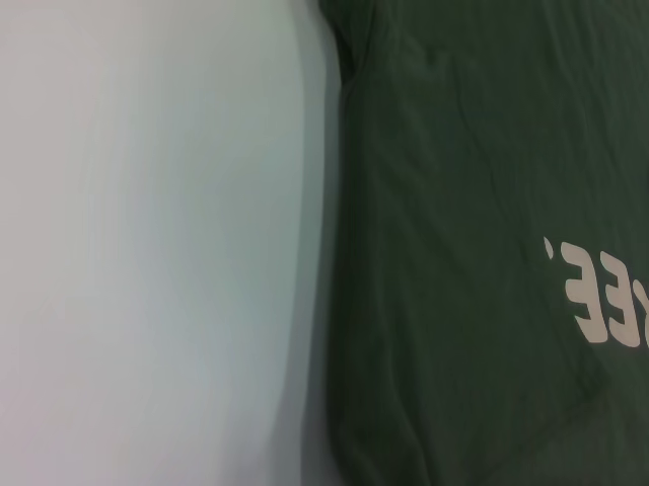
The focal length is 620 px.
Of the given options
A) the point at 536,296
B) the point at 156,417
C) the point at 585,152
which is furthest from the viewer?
the point at 585,152

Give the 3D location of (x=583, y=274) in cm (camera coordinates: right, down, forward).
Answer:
(14.7, 1.6, 34.4)

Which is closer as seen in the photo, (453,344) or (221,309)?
(221,309)

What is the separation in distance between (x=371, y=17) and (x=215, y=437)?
0.601 ft

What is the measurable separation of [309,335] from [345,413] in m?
0.028

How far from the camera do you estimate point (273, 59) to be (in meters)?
0.236

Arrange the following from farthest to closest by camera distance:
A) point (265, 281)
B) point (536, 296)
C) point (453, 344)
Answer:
point (536, 296) > point (453, 344) > point (265, 281)

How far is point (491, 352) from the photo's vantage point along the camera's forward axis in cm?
26.3

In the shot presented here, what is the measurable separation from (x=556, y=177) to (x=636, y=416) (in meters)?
0.136

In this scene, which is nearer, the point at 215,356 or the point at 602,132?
the point at 215,356

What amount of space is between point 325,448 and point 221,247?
0.074 metres

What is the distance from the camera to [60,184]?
0.562 ft

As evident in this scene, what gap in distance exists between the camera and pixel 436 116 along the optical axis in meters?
0.285

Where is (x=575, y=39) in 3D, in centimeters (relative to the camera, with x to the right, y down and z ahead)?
(17.1, -13.8, 41.5)

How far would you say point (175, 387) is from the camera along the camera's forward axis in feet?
0.579

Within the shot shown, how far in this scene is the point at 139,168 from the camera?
18.8 centimetres

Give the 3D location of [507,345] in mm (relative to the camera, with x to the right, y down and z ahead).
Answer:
(83, 44, 273)

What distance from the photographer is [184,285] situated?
0.187 meters

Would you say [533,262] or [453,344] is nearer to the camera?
[453,344]

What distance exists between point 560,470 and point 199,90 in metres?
0.221

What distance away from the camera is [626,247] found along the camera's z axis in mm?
387

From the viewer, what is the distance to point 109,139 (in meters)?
0.184

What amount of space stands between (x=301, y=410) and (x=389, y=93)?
13.7 centimetres
